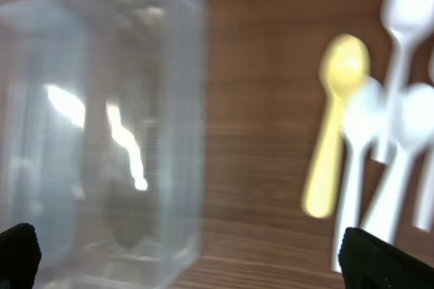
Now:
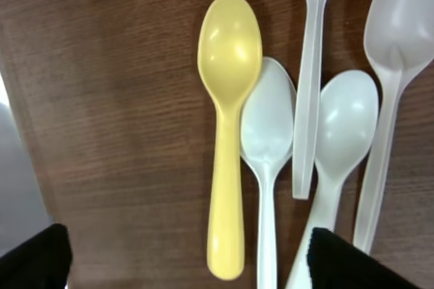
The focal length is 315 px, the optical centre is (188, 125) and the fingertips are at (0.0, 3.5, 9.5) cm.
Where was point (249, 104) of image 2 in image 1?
[353, 98]
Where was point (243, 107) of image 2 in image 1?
[348, 99]
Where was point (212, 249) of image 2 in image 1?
[307, 195]
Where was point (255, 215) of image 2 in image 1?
[345, 171]
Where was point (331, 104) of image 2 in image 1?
[408, 103]
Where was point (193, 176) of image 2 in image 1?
[305, 142]
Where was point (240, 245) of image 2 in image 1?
[331, 190]
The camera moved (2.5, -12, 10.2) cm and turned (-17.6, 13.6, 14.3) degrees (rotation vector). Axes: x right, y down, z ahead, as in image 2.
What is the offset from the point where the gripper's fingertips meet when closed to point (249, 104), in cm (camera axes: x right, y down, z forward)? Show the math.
In image 1: (353, 98)
Lens distortion: small
Corrected for the turn = (353, 98) rotated by (17.6, -13.6, -14.3) degrees = (254, -30)
Shift in y = -30 − 104 = -134 px
Pixels from centre = -30 − 125 = -155 px
Depth = (focal length × move down − pixels from centre × move ahead) ÷ shift = (315 × (-12) − (-155) × 10.2) ÷ (-134) = (-3780 − (-1581)) ÷ (-134) = -2199 ÷ (-134) = 16.4 cm
Right of the camera = (x − centre x) × depth ÷ focal length = (249 − 188) × 16.4 ÷ 315 = 3.2 cm
Down from the camera = (y − centre y) × depth ÷ focal length = (104 − 125) × 16.4 ÷ 315 = -1.1 cm
Offset = (right, down, depth) − fingertips = (3.2, -1.1, 16.4) − (0.0, 3.5, 9.5) = (3.2, -4.6, 6.9) cm
Between the fingers? no
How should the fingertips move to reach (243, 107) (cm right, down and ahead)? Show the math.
In image 1: (348, 99)
Lens distortion: small
Corrected for the turn = (348, 99) rotated by (17.6, -13.6, -14.3) degrees = (250, -28)
Shift in y = -28 − 107 = -135 px
Pixels from centre = -28 − 125 = -153 px
Depth = (focal length × move down − pixels from centre × move ahead) ÷ shift = (315 × (-12) − (-153) × 10.2) ÷ (-135) = (-3780 − (-1560.6)) ÷ (-135) = -2219.4 ÷ (-135) = 16.4 cm
Right of the camera = (x − centre x) × depth ÷ focal length = (243 − 188) × 16.4 ÷ 315 = 2.9 cm
Down from the camera = (y − centre y) × depth ÷ focal length = (107 − 125) × 16.4 ÷ 315 = -0.9 cm
Offset = (right, down, depth) − fingertips = (2.9, -0.9, 16.4) − (0.0, 3.5, 9.5) = (2.9, -4.4, 6.9) cm
Between the fingers? no
